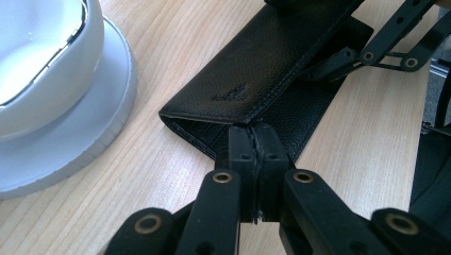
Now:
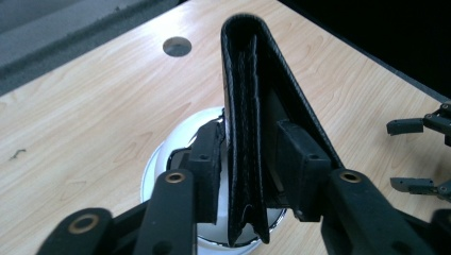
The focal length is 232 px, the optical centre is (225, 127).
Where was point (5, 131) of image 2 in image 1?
out of view
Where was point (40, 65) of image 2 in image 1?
out of view
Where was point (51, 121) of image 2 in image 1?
out of view
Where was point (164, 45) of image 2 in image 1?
out of view
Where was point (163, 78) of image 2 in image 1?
out of view
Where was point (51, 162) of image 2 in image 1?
out of view
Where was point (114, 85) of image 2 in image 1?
out of view
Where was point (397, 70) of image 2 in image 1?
out of view
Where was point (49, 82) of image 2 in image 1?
out of view
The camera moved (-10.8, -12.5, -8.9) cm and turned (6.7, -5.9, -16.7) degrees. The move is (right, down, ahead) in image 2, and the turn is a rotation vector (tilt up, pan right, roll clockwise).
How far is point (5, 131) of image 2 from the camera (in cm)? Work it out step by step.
Match in image 1: out of view, so can't triangulate
Estimated depth ≈ 30.0 cm
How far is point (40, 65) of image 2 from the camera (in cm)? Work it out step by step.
Match in image 1: out of view, so can't triangulate
Estimated depth ≈ 109.7 cm
